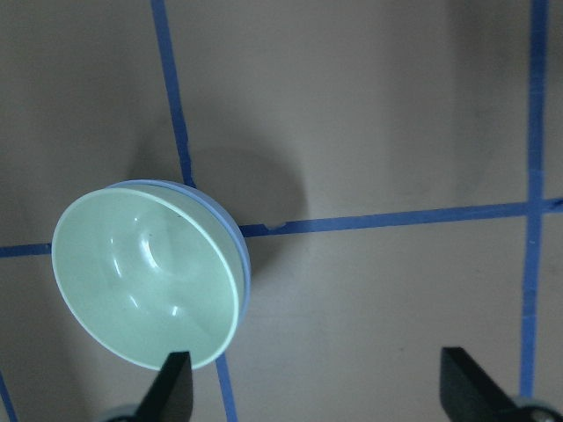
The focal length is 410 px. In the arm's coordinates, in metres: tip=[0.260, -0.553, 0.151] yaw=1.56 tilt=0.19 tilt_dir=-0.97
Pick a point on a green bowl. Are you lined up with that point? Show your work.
Green bowl: pixel (147, 267)
Where the gripper would land: (331, 247)
Error right in the picture ≈ -0.140 m
Error up in the picture ≈ -0.015 m
Picture right, in the arm's axes = (cos(yaw), sin(yaw)) = (cos(1.56), sin(1.56)) = (0.011, 1.000)
Picture up, in the arm's axes = (-sin(yaw), cos(yaw)) = (-1.000, 0.011)
Move = error right × picture right + error up × picture up = -0.140 × (0.011, 1.000) + (-0.015) × (-1.000, 0.011) = (0.013, -0.140) m
Target = tip + move = (0.260, -0.553) + (0.013, -0.140) = (0.273, -0.693) m
Length of the move = √(0.013² + (-0.140)²) = 0.141 m
Lined up (within 0.02 m)? 0.141 ≥ 0.02, so no
